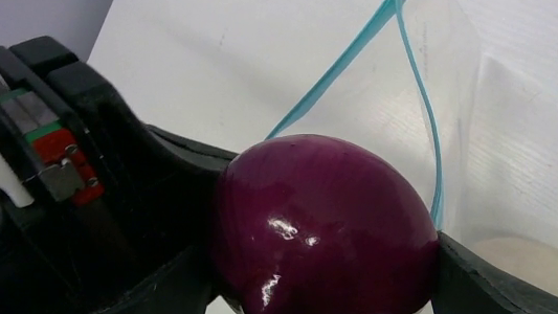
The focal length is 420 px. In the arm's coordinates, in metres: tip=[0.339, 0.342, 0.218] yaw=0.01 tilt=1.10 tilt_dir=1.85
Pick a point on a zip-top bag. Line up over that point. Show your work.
Zip-top bag: pixel (450, 93)
Going straight down, the gripper lands at: (320, 243)
Gap right in the image: about 0.012 m
Gap up in the image: about 0.116 m
Image right, in the arm's axes = (cos(yaw), sin(yaw)) = (cos(0.01), sin(0.01)) = (1.000, 0.010)
Image up, in the arm's axes = (-sin(yaw), cos(yaw)) = (-0.010, 1.000)
Move = gap right * image right + gap up * image up = 0.012 * (1.000, 0.010) + 0.116 * (-0.010, 1.000) = (0.011, 0.116) m
Goal = tip + move = (0.339, 0.342) + (0.011, 0.116) = (0.350, 0.458) m
Distance to move = sqrt(0.011^2 + 0.116^2) = 0.117 m
Already lined up (within 0.02 m)? 0.117 >= 0.02, so no
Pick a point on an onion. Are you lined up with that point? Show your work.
Onion: pixel (322, 234)
Going straight down, the gripper lands at: (320, 243)
Gap right in the image: about 0.021 m
Gap up in the image: about 0.001 m
Image right, in the arm's axes = (cos(yaw), sin(yaw)) = (cos(0.01), sin(0.01)) = (1.000, 0.010)
Image up, in the arm's axes = (-sin(yaw), cos(yaw)) = (-0.010, 1.000)
Move = gap right * image right + gap up * image up = 0.021 * (1.000, 0.010) + 0.001 * (-0.010, 1.000) = (0.021, 0.001) m
Goal = tip + move = (0.339, 0.342) + (0.021, 0.001) = (0.360, 0.343) m
Distance to move = sqrt(0.021^2 + 0.001^2) = 0.021 m
Lined up (within 0.02 m)? 0.021 >= 0.02, so no
